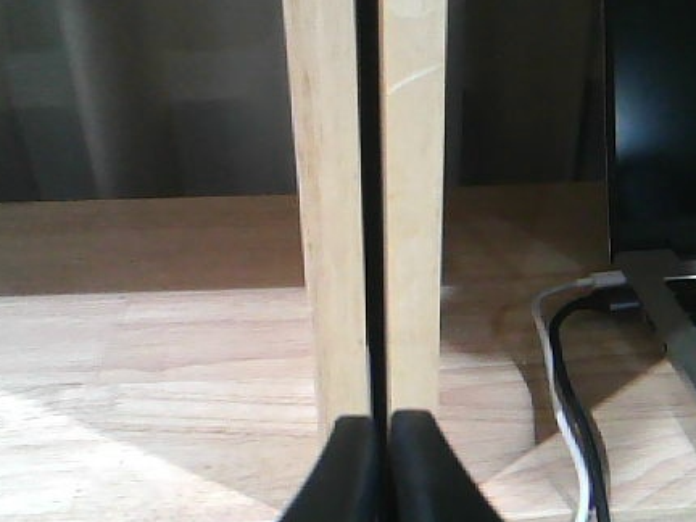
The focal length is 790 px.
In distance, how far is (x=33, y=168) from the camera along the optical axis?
66.8 centimetres

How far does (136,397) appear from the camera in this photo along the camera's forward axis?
0.369 m

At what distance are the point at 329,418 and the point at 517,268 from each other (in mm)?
222

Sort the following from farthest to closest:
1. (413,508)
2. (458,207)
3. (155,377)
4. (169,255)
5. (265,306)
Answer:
(458,207) > (169,255) > (265,306) > (155,377) > (413,508)

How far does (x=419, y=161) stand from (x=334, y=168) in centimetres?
2.5

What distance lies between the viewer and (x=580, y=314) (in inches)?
16.21

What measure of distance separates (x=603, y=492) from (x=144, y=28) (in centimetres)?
48.3

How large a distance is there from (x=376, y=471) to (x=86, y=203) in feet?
1.643

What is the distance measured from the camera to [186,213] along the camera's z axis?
0.537 meters

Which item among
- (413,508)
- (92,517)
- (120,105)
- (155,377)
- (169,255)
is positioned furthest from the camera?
(120,105)

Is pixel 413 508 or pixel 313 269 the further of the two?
pixel 313 269

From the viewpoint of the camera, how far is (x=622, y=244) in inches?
17.20

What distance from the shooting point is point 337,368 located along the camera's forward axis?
0.852 feet

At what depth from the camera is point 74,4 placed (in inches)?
23.89

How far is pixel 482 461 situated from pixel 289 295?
0.513 ft

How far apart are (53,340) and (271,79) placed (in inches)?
11.94

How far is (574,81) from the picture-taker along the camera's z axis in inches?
24.40

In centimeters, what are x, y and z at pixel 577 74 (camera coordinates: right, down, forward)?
(17.9, -14.5, 61.8)

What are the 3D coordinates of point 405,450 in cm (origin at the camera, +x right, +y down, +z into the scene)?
(0.7, 2.4, 10.2)

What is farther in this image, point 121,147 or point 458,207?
point 121,147

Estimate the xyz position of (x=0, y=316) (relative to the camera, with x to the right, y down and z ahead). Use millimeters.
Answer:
(-185, 30, 437)

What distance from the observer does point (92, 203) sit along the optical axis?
559 mm

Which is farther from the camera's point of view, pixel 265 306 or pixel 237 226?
pixel 237 226
